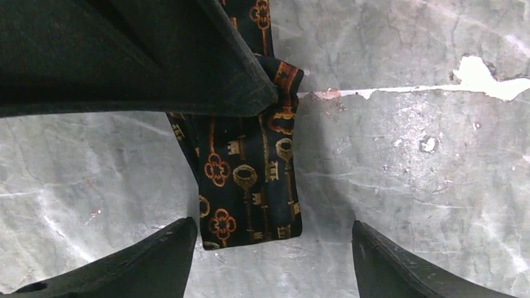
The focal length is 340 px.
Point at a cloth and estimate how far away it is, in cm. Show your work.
Location: (237, 149)
Endpoints: (170, 121), (293, 123)
Span in the image = sqrt((293 - 170)^2 + (123 - 121)^2) = 123 px
Actual span ≈ 4.9 cm
Depth = focal length * actual span / span in the image = 340 * 4.9 / 123 = 13.5 cm
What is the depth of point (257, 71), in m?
0.106
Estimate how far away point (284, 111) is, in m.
0.128
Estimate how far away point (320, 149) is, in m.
0.142
